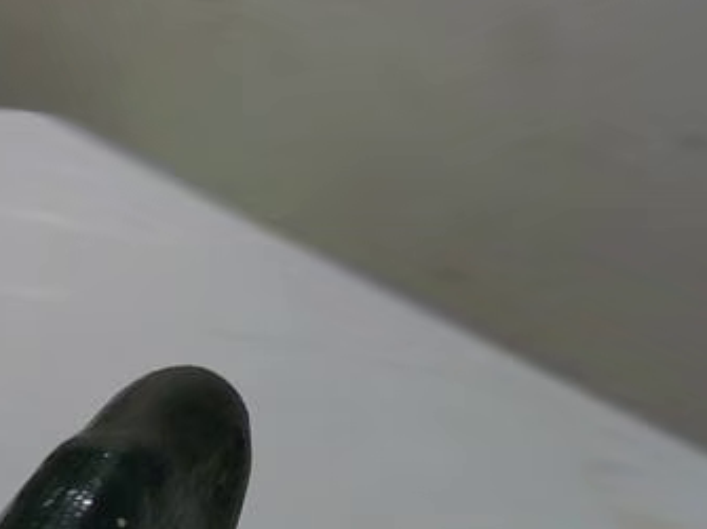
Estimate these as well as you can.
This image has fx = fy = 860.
<question>Estimate the camera's range to the surface at (511, 91). (in millimetres)</question>
<answer>799 mm</answer>
<question>How far from the camera would you say the surface at (389, 234) is? (in millimetres)</question>
<answer>864 mm</answer>
<question>how far the surface at (389, 234) from the surface at (182, 433)
(in millimetres)</question>
<answer>783 mm</answer>
<question>Does the camera see the surface at (182, 433) from a shorter distance than the surface at (497, 175)? (yes/no)</question>
<answer>Yes</answer>
<question>Which of the surface at (469, 83) and the surface at (197, 502) is the camera farther from?</question>
<answer>The surface at (469, 83)</answer>
<question>Please tell me the depth of the surface at (353, 30) as seen from the camera. (in millimetres)</question>
<answer>859 mm</answer>
<question>Kindly provide the distance between the surface at (197, 502) and the surface at (469, 83). (in millimetres)</question>
<answer>763 mm</answer>
